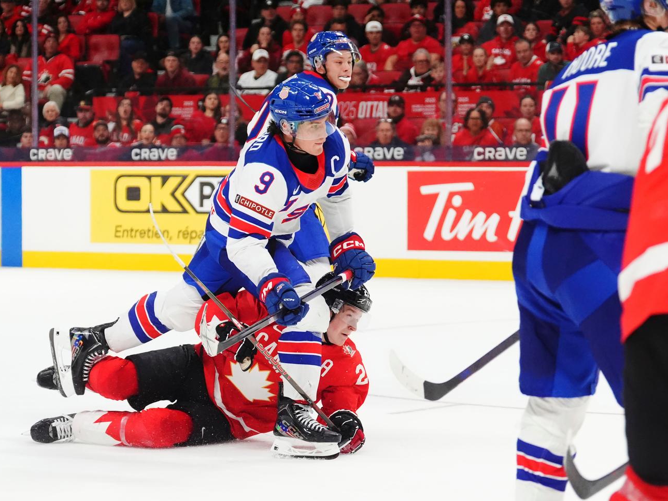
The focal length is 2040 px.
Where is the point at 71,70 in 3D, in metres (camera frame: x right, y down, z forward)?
(-2.12, -1.45, 16.47)

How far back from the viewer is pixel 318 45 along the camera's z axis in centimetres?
928

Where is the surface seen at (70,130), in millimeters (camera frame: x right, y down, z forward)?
(-2082, -949, 16082)

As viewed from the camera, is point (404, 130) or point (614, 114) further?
point (404, 130)

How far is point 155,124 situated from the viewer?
15.5 metres

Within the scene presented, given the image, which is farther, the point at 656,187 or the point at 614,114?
the point at 614,114

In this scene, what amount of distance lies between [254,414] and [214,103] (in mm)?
9366

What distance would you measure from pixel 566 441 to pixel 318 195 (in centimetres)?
248

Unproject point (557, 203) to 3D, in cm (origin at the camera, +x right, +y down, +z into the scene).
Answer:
(37, -8, 341)

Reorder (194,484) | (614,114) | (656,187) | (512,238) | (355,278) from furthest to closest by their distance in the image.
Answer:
(512,238), (355,278), (194,484), (614,114), (656,187)

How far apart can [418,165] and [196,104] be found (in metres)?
1.97

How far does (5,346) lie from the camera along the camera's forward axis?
8909 millimetres

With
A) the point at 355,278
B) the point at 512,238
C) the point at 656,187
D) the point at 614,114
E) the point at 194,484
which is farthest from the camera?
the point at 512,238

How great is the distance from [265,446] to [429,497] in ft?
3.69

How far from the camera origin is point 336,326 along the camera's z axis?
591 cm

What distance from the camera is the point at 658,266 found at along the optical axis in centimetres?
249

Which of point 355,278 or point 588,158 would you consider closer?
point 588,158

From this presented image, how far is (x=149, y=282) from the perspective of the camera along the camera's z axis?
45.3ft

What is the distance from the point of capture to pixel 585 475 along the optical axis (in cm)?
504

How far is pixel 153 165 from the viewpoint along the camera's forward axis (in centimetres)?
1563

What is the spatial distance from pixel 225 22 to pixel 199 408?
10.1 metres

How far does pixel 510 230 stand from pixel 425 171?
82 cm

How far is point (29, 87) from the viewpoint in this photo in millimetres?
16145
